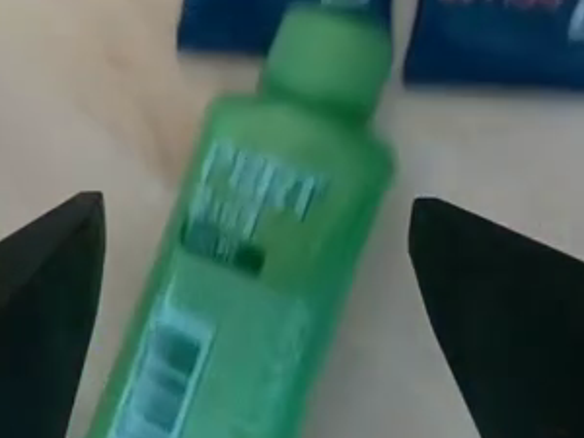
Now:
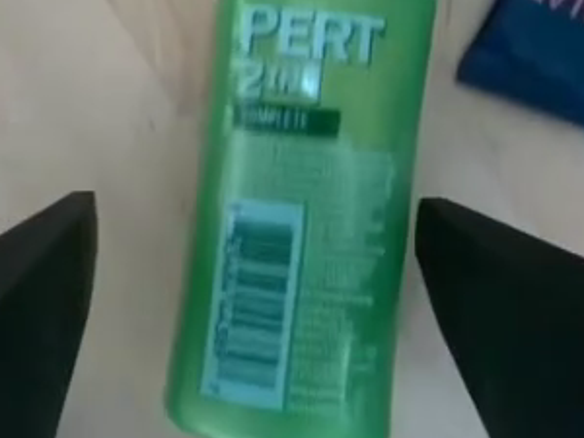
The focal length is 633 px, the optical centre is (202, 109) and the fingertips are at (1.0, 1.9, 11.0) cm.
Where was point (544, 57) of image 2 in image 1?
[477, 41]
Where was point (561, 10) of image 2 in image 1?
[477, 0]
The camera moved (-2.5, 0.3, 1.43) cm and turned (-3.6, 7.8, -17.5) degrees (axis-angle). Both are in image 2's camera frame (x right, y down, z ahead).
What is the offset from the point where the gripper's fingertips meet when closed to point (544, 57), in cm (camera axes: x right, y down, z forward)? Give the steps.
Match in image 1: (477, 41)
Lens distortion: small
Corrected for the turn = (477, 41) rotated by (3.6, -7.8, 17.5) degrees = (395, 75)
Shift in x = 395 - 544 = -149 px
Pixels from centre = 395 - 202 = 193 px
Depth = (focal length × move right - pixels from centre × move ahead) / shift = (633 × (-2.5) - 193 × 1.43) / (-149) = (-1582.5 - 275.99) / (-149) = -1858.49 / (-149) = 12.5 cm
Right of the camera = (x - centre x) × depth / focal length = (544 - 202) × 12.5 / 633 = 6.8 cm
Down from the camera = (y - centre y) × depth / focal length = (57 - 109) × 12.5 / 633 = -1.0 cm
Offset = (right, down, depth) - fingertips = (6.8, -1.0, 12.5) - (1.0, 1.9, 11.0) = (5.8, -2.9, 1.5) cm
Would the fingertips close on that exact spot? no
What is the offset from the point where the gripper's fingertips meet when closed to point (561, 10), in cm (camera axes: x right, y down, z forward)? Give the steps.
Match in image 1: (477, 0)
Lens distortion: small
Corrected for the turn = (477, 0) rotated by (3.6, -7.8, 17.5) degrees = (407, 38)
Shift in x = 407 - 561 = -154 px
Pixels from centre = 407 - 202 = 205 px
Depth = (focal length × move right - pixels from centre × move ahead) / shift = (633 × (-2.5) - 205 × 1.43) / (-154) = (-1582.5 - 293.15) / (-154) = -1875.65 / (-154) = 12.2 cm
Right of the camera = (x - centre x) × depth / focal length = (561 - 202) × 12.2 / 633 = 6.9 cm
Down from the camera = (y - centre y) × depth / focal length = (10 - 109) × 12.2 / 633 = -1.9 cm
Offset = (right, down, depth) - fingertips = (6.9, -1.9, 12.2) - (1.0, 1.9, 11.0) = (5.9, -3.8, 1.2) cm
Would the fingertips close on that exact spot? no
